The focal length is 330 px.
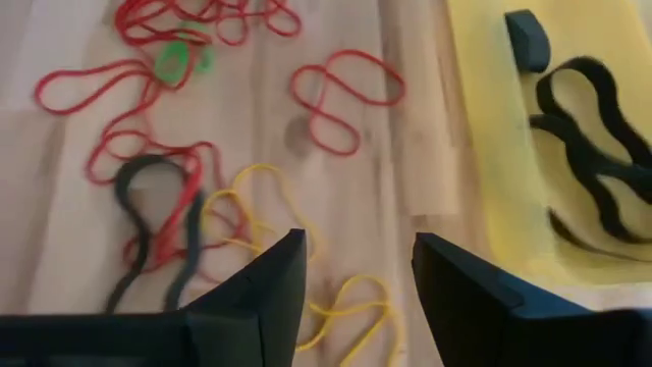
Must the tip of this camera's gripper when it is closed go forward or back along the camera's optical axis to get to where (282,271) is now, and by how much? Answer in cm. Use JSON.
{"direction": "back", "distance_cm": 3.5}

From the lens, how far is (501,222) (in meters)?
0.219

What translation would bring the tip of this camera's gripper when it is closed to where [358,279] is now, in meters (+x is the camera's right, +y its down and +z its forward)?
(0.005, 0.040, 0.094)

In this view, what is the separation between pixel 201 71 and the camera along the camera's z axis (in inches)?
9.34

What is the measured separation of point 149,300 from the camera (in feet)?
0.629

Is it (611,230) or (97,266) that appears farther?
(611,230)

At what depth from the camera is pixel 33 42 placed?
0.235m

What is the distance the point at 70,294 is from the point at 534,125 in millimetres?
323

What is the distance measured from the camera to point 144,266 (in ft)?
0.645

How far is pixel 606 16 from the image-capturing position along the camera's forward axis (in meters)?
0.278

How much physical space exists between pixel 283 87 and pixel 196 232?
11.7cm

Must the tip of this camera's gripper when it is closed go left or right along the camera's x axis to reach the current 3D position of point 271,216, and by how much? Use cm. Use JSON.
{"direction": "left", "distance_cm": 5.0}

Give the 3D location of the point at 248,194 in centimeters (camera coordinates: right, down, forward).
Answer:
(-5.5, 0.7, 21.4)

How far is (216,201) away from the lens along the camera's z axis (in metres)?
0.211

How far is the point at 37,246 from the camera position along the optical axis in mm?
196

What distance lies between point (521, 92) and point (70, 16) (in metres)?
0.343

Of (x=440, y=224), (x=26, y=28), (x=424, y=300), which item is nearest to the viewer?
(x=424, y=300)

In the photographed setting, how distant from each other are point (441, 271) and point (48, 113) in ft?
0.881

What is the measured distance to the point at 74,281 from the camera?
7.55 inches

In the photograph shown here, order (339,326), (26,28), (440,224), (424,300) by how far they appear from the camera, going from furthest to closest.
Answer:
(26,28), (440,224), (339,326), (424,300)

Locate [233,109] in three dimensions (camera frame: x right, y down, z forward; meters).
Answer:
(-0.069, -0.052, 0.231)

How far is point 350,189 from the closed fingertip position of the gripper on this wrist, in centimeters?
11.2

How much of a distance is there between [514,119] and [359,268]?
6.28 inches

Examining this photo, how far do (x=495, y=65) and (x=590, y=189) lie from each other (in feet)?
0.370

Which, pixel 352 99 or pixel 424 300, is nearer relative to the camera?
pixel 424 300

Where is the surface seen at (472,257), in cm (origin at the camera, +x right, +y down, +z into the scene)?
(3.5, 1.8, 8.3)

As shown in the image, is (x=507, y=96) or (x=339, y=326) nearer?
(x=339, y=326)
